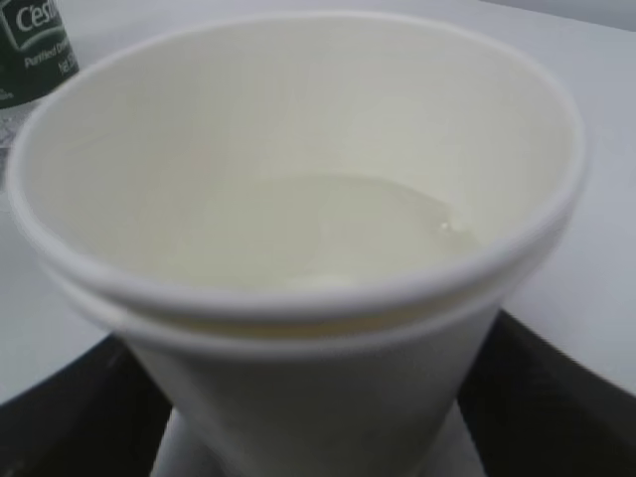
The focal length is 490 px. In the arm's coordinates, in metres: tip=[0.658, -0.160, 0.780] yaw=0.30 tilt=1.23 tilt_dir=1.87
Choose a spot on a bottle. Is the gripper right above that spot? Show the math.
Bottle: at (38, 60)
Spot straight below the gripper: (314, 360)
Offset right in the image ≈ -0.116 m
Offset up in the image ≈ 0.131 m
Image right, in the arm's axes = (cos(yaw), sin(yaw)) = (cos(0.30), sin(0.30)) = (0.955, 0.296)
Image up, in the arm's axes = (-sin(yaw), cos(yaw)) = (-0.296, 0.955)
Move = offset right × image right + offset up × image up = -0.116 × (0.955, 0.296) + 0.131 × (-0.296, 0.955) = (-0.150, 0.091) m
Goal = tip + move = (0.658, -0.160) + (-0.150, 0.091) = (0.508, -0.069) m
Distance to move = √((-0.150)² + 0.091²) = 0.175 m
Lined up (within 0.02 m)? 0.175 ≥ 0.02, so no
